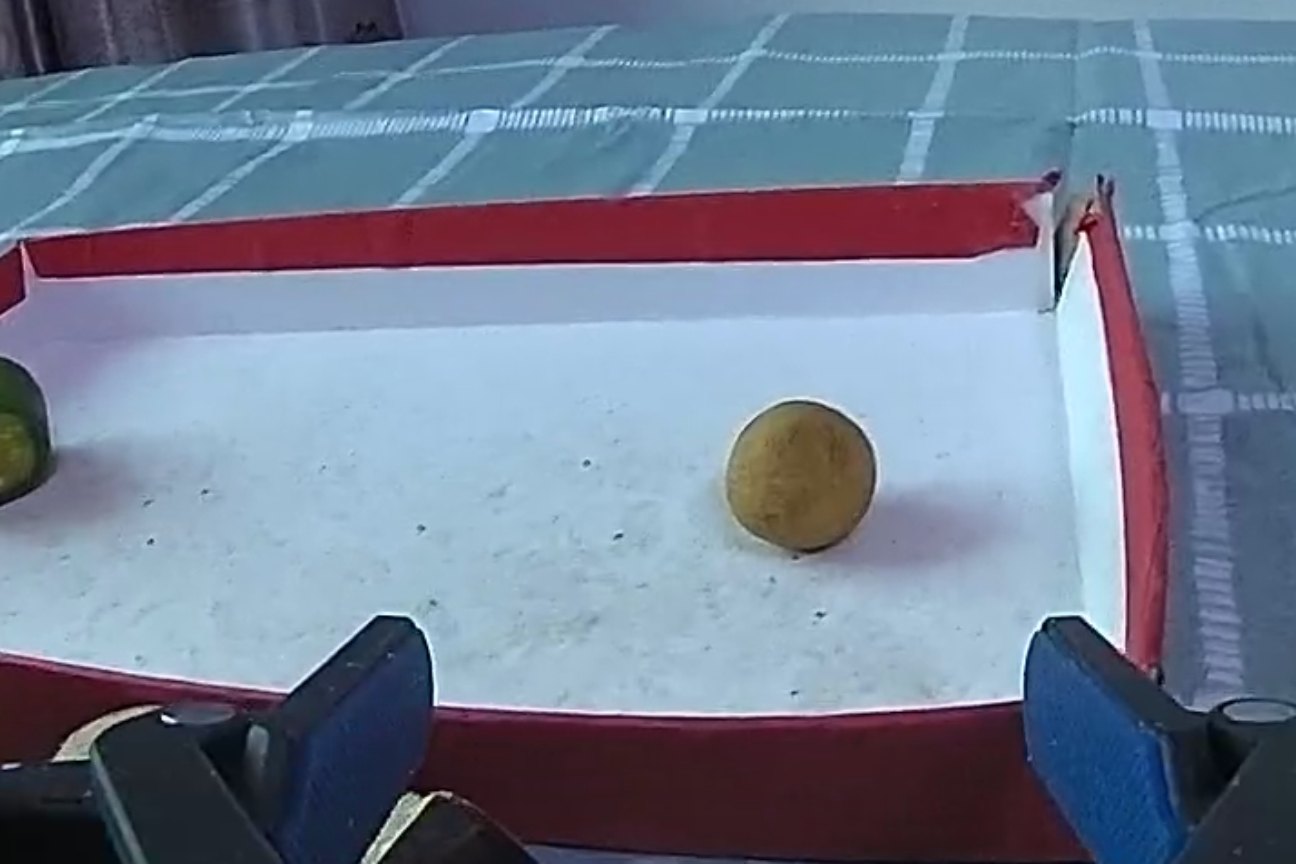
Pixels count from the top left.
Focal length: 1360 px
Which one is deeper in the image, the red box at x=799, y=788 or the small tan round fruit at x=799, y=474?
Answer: The small tan round fruit
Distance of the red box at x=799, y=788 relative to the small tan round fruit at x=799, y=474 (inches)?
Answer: 3.2 inches
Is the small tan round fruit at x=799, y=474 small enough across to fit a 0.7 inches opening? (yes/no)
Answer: No
